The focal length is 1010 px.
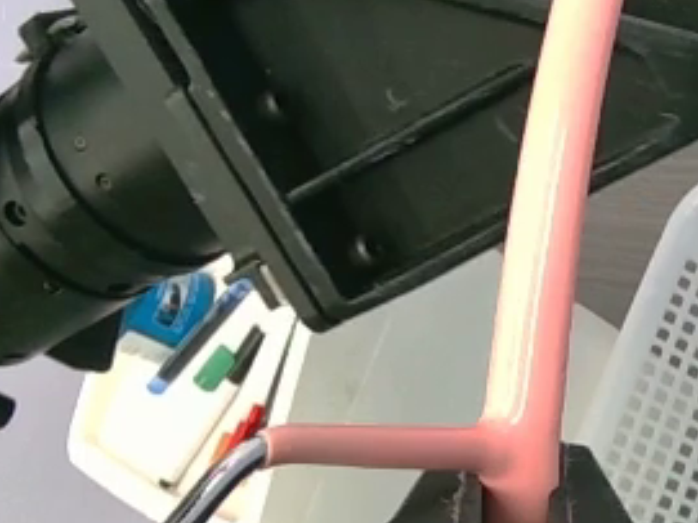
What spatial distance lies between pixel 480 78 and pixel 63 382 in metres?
0.768

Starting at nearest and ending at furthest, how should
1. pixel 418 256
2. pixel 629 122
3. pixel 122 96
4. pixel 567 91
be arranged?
pixel 567 91 → pixel 629 122 → pixel 418 256 → pixel 122 96

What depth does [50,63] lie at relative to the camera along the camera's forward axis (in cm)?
23.1

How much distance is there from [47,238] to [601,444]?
35.7 cm

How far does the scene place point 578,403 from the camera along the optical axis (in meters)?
0.553

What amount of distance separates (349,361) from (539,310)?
36.2 centimetres

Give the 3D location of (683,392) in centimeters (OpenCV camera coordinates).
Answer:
(18.4, 7.2, 53.3)

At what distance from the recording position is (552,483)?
0.112 m

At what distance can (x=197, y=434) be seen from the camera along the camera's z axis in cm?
55.1

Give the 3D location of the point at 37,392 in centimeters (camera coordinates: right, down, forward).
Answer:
(-25.0, 10.9, 87.7)

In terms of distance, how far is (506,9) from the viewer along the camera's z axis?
17.0 cm

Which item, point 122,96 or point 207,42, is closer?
point 207,42

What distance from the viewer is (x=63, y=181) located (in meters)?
0.228

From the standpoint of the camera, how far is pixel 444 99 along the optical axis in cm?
17.9

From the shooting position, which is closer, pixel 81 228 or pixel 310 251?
pixel 310 251

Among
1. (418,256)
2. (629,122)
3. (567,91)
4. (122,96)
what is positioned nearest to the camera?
(567,91)

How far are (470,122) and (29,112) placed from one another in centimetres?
10.2

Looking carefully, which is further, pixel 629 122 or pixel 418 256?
pixel 418 256

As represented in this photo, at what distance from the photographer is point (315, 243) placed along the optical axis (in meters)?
0.188

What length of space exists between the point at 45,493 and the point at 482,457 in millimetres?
835

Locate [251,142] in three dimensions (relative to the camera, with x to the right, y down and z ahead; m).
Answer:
(-0.016, -0.021, 0.185)

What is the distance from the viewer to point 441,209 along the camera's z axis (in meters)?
0.186

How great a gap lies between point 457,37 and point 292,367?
310 millimetres
